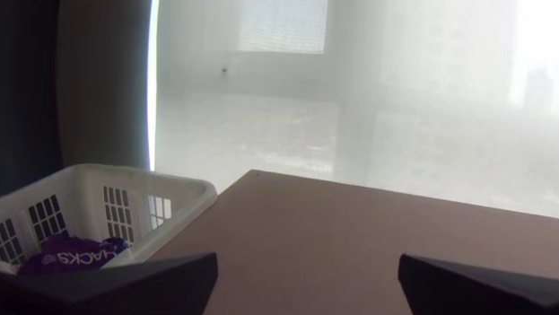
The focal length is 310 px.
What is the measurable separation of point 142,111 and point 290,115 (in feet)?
1.498

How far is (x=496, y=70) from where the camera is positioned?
20.60 inches

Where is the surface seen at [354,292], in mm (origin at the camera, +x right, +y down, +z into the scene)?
(74, 133, 281)

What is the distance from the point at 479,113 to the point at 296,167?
434mm

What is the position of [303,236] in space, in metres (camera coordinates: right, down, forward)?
(0.030, 0.100, 0.383)

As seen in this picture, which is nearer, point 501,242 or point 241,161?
point 501,242

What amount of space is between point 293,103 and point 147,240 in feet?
1.493

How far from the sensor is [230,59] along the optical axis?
0.711 m

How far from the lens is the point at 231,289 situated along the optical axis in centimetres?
28.1

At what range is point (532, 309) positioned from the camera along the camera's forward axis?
0.127 ft

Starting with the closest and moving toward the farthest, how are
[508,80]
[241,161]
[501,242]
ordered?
[501,242], [508,80], [241,161]

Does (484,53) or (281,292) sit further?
(484,53)

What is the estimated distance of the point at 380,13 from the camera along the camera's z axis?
58.0cm

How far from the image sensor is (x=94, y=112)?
934 millimetres

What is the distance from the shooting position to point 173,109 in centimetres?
80.1

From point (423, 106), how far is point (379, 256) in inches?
15.30

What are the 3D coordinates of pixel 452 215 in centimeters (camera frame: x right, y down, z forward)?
(28.4, 9.3, 44.7)

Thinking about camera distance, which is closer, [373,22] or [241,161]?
[373,22]

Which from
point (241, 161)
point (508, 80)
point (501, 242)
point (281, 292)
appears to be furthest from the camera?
point (241, 161)

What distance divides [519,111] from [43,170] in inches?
62.42

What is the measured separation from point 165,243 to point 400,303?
10.77 inches

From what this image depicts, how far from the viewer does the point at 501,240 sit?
36.5 cm

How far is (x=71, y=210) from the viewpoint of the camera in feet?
1.926
